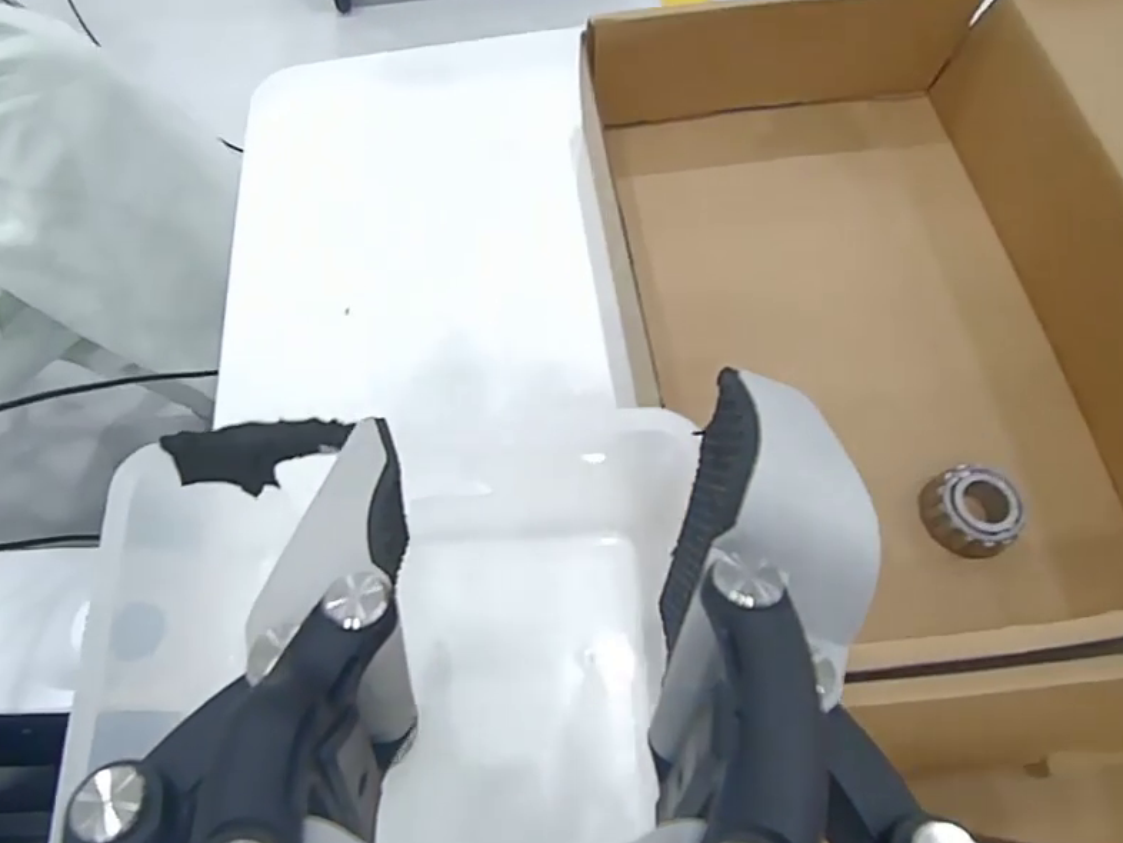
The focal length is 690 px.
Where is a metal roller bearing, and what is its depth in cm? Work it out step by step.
Position in the image: (969, 507)
Endpoints: (930, 535), (1014, 487)
Span in pixels = √((1014 - 930)² + (535 - 487)²) = 97 px
Actual span ≈ 4.0 cm
Distance from the camera = focal length · actual span / span in pixels = 690 · 4.0 / 97 = 28.5 cm
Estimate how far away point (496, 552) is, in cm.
30.1
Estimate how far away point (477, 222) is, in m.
0.38
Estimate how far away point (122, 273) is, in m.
0.53
